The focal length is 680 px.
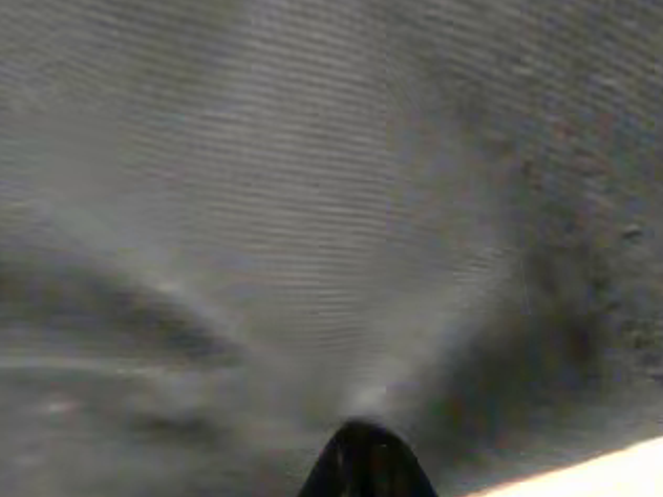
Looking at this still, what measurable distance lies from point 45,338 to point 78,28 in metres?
0.048

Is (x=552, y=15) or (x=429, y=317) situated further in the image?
(x=429, y=317)

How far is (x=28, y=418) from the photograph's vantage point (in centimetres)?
11.0

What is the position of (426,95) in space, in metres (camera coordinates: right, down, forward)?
(0.011, -0.017, 0.076)

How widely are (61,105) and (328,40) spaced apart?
1.13 inches

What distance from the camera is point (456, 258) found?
0.093m

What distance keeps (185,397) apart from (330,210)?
1.65 inches

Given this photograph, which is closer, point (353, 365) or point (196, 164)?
point (196, 164)

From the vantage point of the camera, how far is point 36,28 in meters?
0.065

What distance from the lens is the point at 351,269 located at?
0.092 m

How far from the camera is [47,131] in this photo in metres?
0.074

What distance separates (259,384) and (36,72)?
5.6 centimetres

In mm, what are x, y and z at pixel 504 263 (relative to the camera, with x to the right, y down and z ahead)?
(24, 2, 93)

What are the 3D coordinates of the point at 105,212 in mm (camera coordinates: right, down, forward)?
(-27, -4, 83)

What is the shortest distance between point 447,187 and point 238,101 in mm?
28

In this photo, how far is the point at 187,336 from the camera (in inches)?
3.87

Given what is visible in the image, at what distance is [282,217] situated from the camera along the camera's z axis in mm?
85

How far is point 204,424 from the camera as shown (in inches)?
4.40

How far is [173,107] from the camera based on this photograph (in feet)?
0.241

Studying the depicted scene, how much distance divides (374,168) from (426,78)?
0.52 inches

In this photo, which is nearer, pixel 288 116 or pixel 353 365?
pixel 288 116
